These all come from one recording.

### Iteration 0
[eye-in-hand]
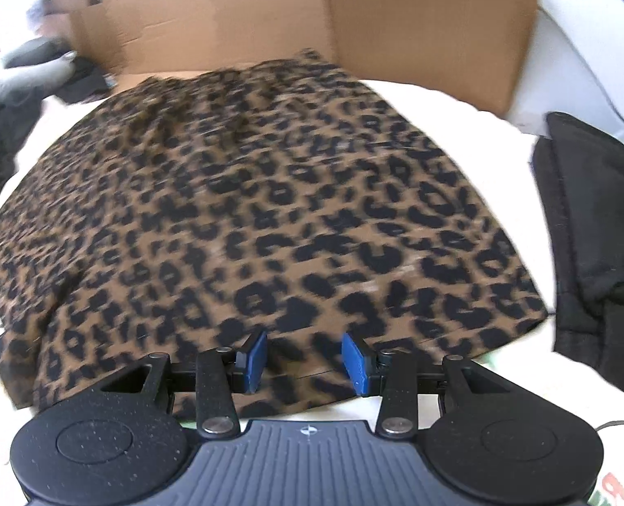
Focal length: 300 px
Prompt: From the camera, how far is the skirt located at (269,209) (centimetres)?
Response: Roughly 23.3 cm.

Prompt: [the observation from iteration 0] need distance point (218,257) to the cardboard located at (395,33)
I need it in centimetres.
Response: Straight line: 32.5 cm.


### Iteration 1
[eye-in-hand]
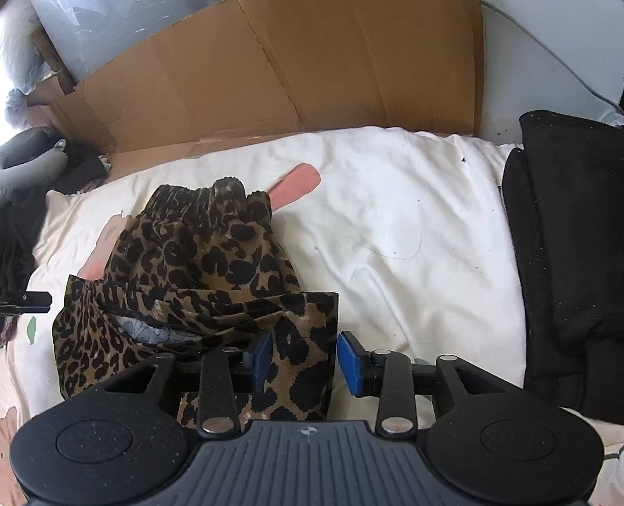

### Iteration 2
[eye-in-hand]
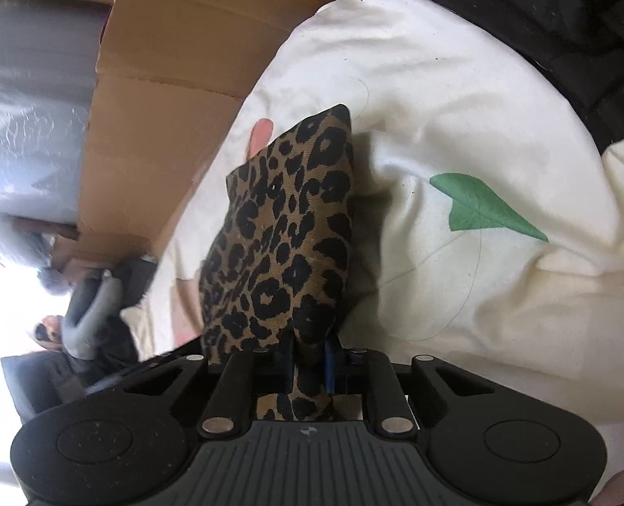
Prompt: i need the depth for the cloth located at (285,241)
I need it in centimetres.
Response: Close to 14.8 cm.

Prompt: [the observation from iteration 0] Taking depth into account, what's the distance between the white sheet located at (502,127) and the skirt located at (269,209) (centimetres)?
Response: It comes to 28.4 cm.

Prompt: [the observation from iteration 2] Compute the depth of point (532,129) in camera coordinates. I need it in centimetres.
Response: 9.7 cm or so.

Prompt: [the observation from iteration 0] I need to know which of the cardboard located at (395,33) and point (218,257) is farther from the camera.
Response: Looks like the cardboard located at (395,33).

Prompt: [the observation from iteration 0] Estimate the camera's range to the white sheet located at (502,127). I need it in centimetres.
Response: It's 28.3 cm away.

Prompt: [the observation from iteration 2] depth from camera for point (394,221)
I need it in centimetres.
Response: Around 15.6 cm.

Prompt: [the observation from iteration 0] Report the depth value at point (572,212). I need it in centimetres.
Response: 19.2 cm.

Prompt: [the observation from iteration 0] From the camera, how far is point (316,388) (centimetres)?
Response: I'd estimate 16.1 cm.

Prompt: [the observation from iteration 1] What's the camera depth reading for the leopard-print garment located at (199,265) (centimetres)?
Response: Maybe 25.2 cm.

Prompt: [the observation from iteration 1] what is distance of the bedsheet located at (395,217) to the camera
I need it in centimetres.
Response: 26.1 cm or so.

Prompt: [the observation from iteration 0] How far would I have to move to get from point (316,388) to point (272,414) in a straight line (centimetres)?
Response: Close to 3.0 cm.

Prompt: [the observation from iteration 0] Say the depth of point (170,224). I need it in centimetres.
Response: Close to 22.8 cm.

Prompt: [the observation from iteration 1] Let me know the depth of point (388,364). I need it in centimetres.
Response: Somewhere near 8.6 cm.

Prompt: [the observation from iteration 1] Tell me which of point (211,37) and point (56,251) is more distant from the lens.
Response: Point (56,251), I'd say.

